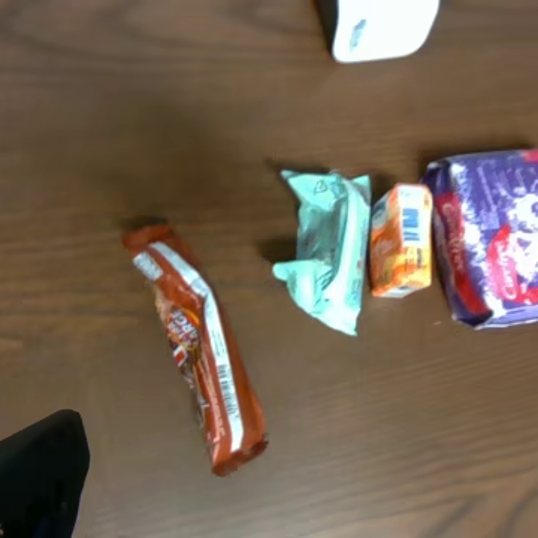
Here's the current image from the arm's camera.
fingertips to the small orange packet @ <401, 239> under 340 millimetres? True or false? true
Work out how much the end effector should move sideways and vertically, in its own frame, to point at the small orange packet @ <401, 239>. right 60 millimetres, down 56 millimetres
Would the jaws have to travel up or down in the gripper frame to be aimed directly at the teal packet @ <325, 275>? down
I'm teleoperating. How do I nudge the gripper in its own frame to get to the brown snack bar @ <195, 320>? left 78 millimetres, down 98 millimetres, forward 202 millimetres
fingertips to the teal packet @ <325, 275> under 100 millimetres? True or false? false
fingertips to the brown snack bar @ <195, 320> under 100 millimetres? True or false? false
